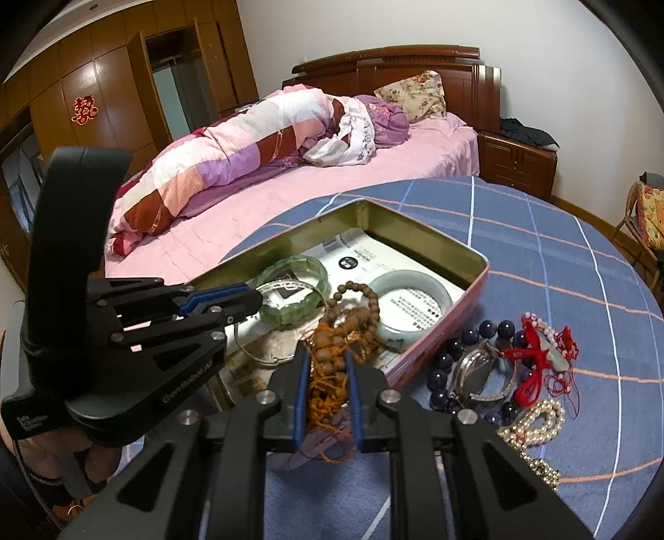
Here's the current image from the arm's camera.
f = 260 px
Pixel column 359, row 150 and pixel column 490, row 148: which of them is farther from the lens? pixel column 490, row 148
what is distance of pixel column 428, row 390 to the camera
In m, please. 0.148
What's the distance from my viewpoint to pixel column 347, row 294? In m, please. 0.209
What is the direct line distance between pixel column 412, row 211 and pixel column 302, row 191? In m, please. 0.521
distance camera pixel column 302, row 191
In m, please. 0.742
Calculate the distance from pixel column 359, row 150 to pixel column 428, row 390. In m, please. 0.900
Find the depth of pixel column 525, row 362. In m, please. 0.124
